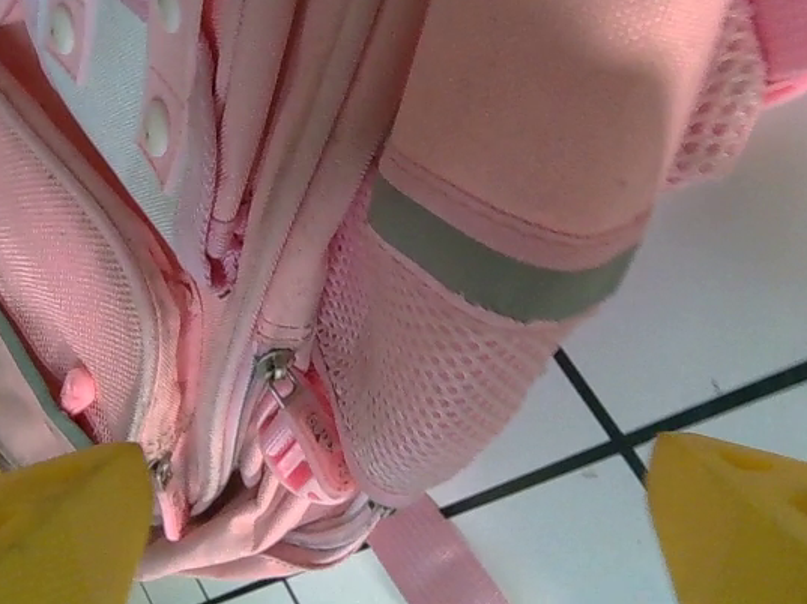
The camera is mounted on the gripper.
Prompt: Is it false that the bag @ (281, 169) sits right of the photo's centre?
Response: yes

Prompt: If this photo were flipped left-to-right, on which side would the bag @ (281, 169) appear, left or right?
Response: right

